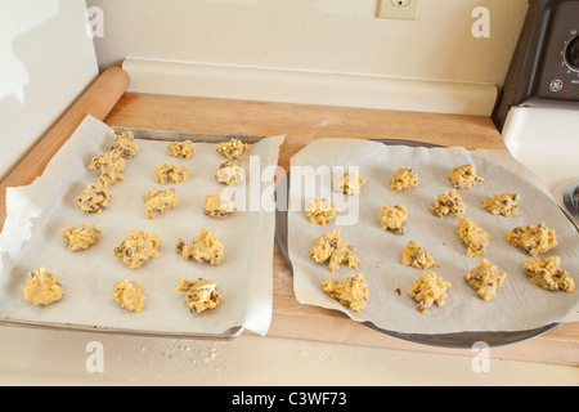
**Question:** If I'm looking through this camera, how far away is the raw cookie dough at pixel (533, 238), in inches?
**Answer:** It's about 28.8 in away.

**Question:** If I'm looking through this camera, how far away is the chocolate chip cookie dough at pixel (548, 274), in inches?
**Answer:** It's about 27.3 in away.

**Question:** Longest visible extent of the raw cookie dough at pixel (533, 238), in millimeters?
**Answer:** It comes to about 55 mm.

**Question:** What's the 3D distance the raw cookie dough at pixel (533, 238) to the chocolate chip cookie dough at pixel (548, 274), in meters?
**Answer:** Just about 0.053 m.

